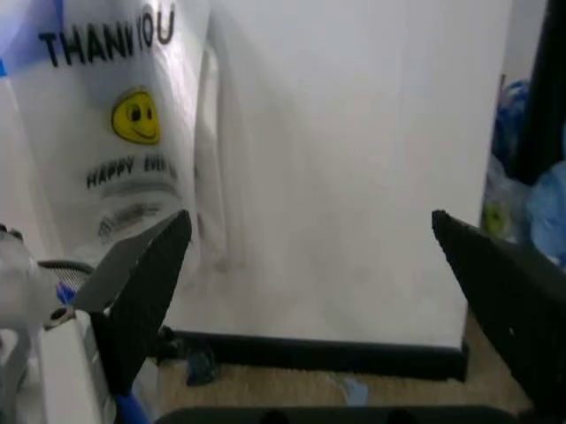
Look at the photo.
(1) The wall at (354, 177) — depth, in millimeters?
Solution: It's roughly 445 millimeters from the lens.
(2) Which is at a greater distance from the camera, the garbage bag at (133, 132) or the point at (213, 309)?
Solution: The point at (213, 309).
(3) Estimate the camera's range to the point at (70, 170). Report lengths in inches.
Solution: The camera is 15.8 inches from the point at (70, 170).
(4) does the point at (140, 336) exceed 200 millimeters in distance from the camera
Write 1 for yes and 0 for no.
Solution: 0
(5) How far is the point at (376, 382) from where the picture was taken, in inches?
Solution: The camera is 20.0 inches from the point at (376, 382).
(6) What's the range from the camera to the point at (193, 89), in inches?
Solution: It's 13.6 inches away.
